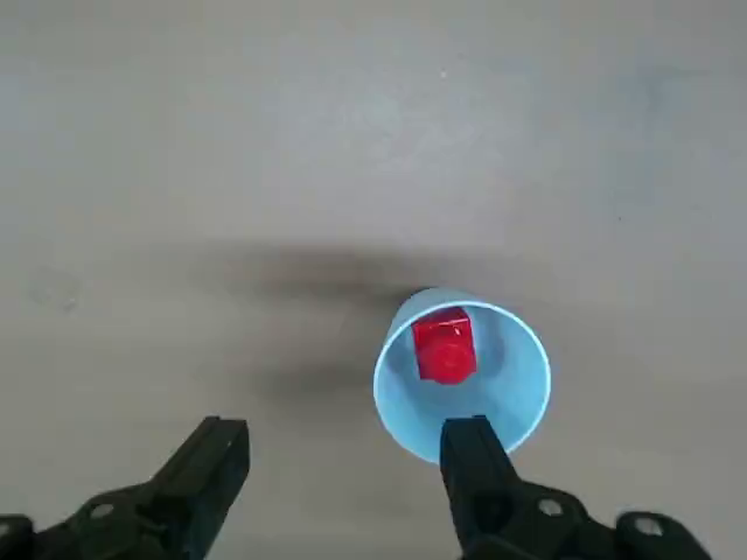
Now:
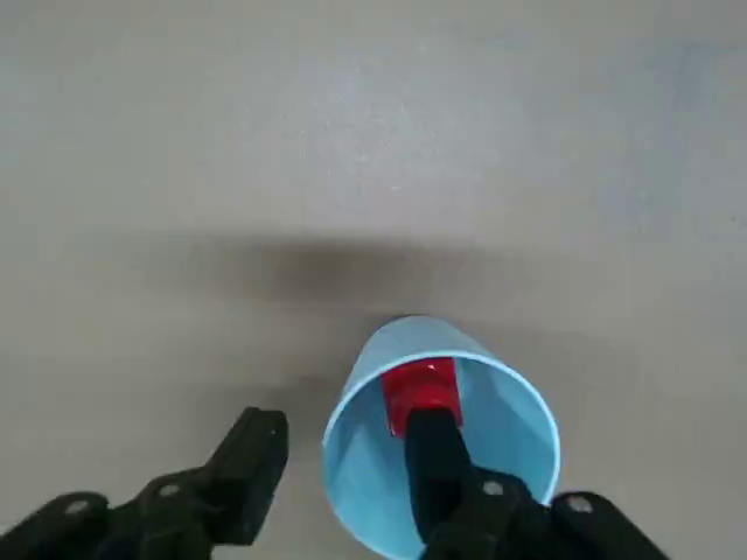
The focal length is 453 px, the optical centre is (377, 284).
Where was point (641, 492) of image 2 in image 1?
[624, 438]
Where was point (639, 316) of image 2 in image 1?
[620, 289]
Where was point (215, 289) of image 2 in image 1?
[277, 266]
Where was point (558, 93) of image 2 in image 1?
[553, 109]
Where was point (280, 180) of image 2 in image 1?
[331, 179]
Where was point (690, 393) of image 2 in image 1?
[664, 354]
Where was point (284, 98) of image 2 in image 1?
[335, 114]
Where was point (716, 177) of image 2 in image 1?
[682, 176]
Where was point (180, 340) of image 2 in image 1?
[248, 307]
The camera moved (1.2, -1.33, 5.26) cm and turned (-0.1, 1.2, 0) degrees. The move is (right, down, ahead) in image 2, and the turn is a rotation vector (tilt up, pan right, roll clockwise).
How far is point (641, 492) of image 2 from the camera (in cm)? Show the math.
Same point in image 1: (624, 438)
Lens distortion: small
With the camera's turn undone = (624, 438) rotated by (0.1, -1.2, 0) degrees = (612, 435)
Shift in y = 435 − 492 = -57 px
Pixels from centre = 435 − 284 = 151 px
Depth = (focal length × move down − pixels from centre × move ahead) ÷ shift = (453 × (-1.33) − 151 × 5.26) ÷ (-57) = (-602.49 − 794.26) ÷ (-57) = -1396.75 ÷ (-57) = 24.5 cm
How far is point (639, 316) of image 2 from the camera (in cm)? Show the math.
Same point in image 1: (620, 289)
Lens distortion: small
With the camera's turn undone = (620, 289) rotated by (0.1, -1.2, 0) degrees = (608, 288)
Shift in x = 608 − 639 = -31 px
Pixels from centre = 608 − 377 = 231 px
Depth = (focal length × move right − pixels from centre × move ahead) ÷ shift = (453 × 1.2 − 231 × 5.26) ÷ (-31) = (543.6 − 1215.06) ÷ (-31) = -671.46 ÷ (-31) = 21.7 cm
